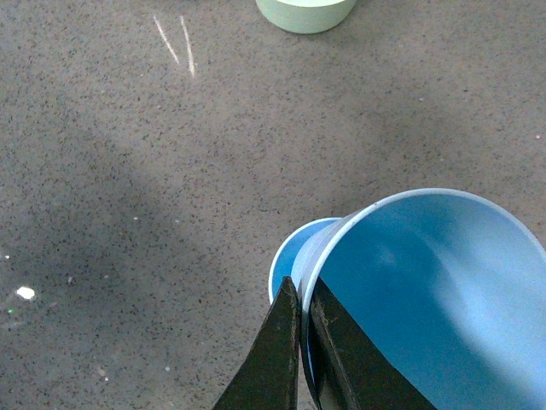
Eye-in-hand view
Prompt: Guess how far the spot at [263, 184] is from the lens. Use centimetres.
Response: I'd estimate 27.4cm.

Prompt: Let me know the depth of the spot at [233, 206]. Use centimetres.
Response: Looks like 26.9cm.

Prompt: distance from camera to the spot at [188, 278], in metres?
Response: Roughly 0.254m.

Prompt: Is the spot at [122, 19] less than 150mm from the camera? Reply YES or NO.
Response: NO

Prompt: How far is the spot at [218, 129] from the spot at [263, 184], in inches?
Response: 2.4in

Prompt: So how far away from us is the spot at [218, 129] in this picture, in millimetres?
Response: The camera is 286mm from the spot at [218, 129].

